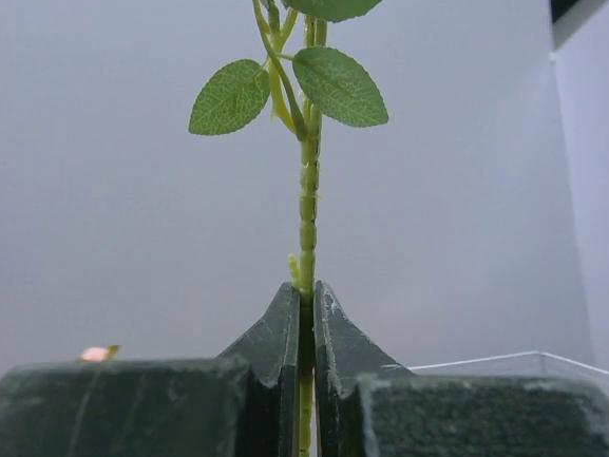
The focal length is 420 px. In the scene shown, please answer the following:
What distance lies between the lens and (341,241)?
600mm

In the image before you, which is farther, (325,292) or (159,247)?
(159,247)

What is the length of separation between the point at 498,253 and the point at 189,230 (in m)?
0.45

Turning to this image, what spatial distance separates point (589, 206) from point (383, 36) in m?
0.39

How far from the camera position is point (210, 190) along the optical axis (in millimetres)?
604

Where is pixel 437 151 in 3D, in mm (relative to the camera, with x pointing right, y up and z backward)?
(198, 114, -616)

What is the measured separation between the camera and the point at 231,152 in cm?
60.9

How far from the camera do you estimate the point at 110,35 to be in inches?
24.00

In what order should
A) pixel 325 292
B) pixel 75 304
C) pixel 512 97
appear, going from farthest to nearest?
pixel 512 97 > pixel 75 304 > pixel 325 292

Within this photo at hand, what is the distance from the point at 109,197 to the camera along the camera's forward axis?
23.56 inches

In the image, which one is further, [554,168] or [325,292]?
[554,168]

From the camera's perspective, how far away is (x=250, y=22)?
620 millimetres

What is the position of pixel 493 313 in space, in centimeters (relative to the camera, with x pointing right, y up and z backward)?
(27.3, -12.4, -58.9)

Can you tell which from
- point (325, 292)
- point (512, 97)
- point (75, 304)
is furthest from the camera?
point (512, 97)

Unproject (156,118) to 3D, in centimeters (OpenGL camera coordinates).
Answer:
(-21.4, 15.8, -60.7)

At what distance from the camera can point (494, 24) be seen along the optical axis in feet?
2.10

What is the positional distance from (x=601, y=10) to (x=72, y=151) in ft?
2.44

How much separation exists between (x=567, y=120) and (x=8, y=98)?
2.652 feet

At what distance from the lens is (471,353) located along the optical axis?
58.2 centimetres

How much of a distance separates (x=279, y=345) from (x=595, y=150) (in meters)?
0.63

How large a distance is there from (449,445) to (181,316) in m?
0.59

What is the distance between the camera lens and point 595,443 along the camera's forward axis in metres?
0.03

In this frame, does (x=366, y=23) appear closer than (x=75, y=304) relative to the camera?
No
